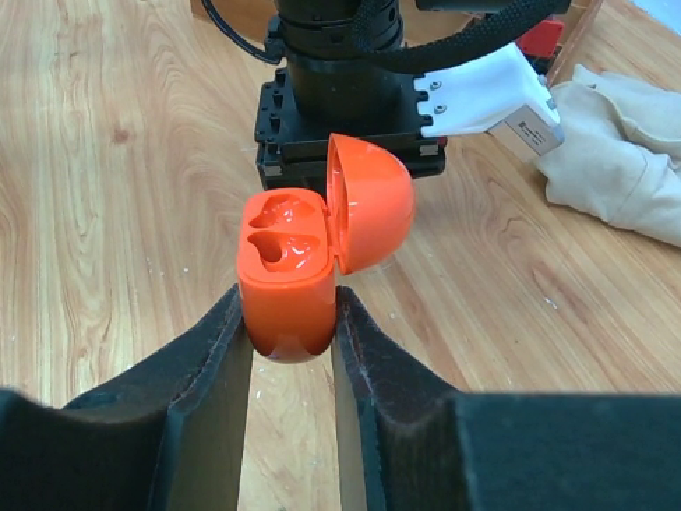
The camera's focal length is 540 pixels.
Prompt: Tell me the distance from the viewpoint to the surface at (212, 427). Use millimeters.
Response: 85

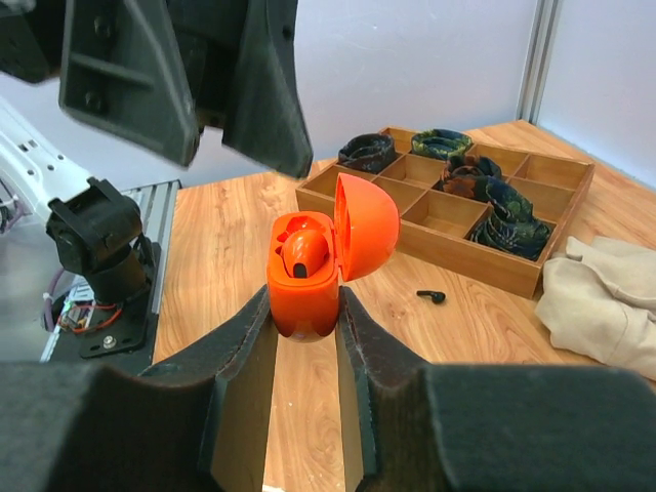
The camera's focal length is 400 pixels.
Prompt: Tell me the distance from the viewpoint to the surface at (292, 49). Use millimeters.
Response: 194

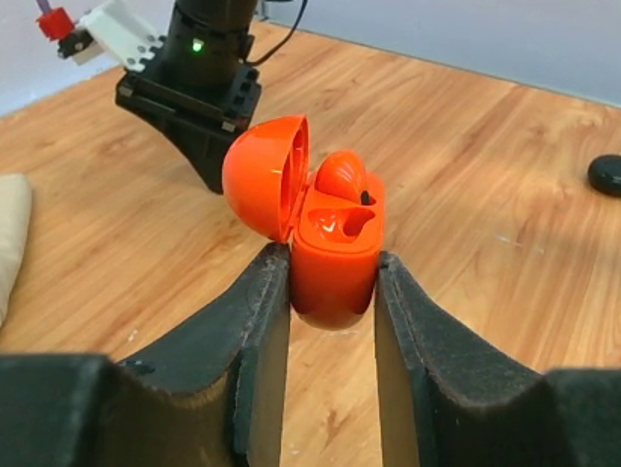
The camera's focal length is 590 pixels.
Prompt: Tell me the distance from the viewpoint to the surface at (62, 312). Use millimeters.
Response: 423

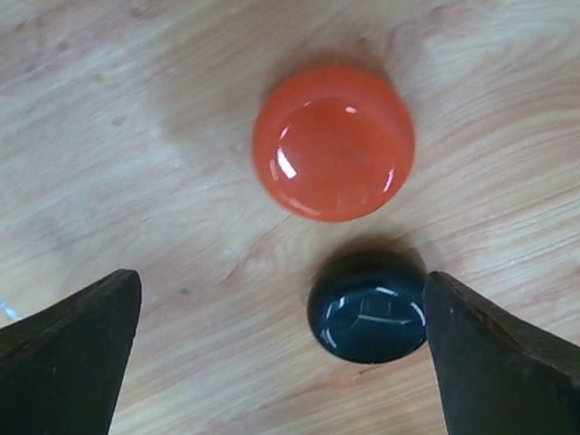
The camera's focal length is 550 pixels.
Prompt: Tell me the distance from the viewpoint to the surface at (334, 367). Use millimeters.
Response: 240

